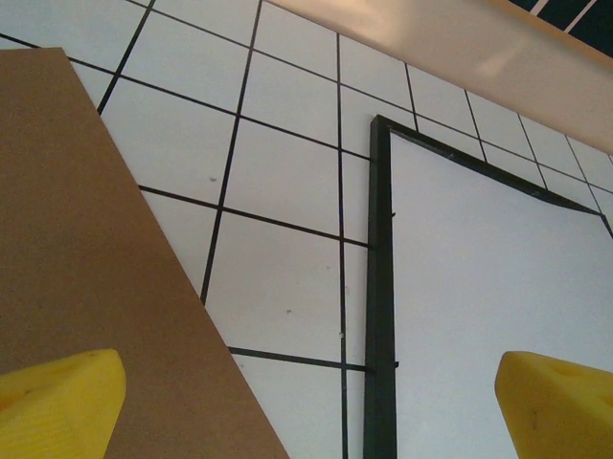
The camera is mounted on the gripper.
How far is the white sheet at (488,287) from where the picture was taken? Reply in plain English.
Along the camera's viewing axis, the white sheet at (488,287) is 35 centimetres out.
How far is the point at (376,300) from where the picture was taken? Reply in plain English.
Along the camera's viewing axis, the point at (376,300) is 28 centimetres out.
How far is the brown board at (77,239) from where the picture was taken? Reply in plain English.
Along the camera's viewing axis, the brown board at (77,239) is 23 centimetres out.
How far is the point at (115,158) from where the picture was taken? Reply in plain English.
Along the camera's viewing axis, the point at (115,158) is 26 centimetres out.
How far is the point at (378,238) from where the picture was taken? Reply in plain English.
Along the camera's viewing axis, the point at (378,238) is 31 centimetres out.
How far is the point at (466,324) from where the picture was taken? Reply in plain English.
Along the camera's viewing axis, the point at (466,324) is 31 centimetres out.
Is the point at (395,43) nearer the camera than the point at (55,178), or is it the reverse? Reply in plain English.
Of the point at (395,43) and the point at (55,178), the lower depth value goes to the point at (55,178).
